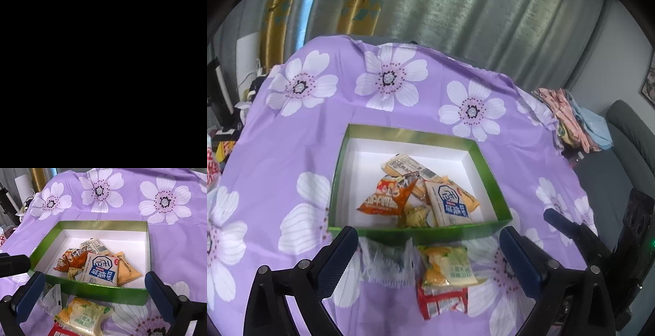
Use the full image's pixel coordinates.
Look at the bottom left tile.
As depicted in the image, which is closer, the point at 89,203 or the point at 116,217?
the point at 116,217

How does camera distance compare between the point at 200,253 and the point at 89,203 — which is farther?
the point at 89,203

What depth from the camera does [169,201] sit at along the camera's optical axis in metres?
0.429

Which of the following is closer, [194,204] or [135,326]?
[135,326]

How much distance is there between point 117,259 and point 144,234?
127 mm

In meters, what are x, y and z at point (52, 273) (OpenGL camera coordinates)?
(-0.132, -0.059, -0.304)

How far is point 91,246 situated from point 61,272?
0.106 meters

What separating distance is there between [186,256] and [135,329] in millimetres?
225

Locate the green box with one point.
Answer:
(147, 247)

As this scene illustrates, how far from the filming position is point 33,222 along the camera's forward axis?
0.520 meters

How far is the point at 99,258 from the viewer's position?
0.847ft

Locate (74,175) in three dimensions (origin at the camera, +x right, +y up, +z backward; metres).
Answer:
(-0.141, 0.376, -0.514)

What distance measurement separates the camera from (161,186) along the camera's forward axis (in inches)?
16.57

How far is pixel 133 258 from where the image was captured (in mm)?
312

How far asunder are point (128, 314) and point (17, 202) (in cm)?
162.7

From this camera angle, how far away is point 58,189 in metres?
0.564

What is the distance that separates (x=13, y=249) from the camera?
387 mm

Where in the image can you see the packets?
(82, 315)

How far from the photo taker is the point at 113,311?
22.0 cm
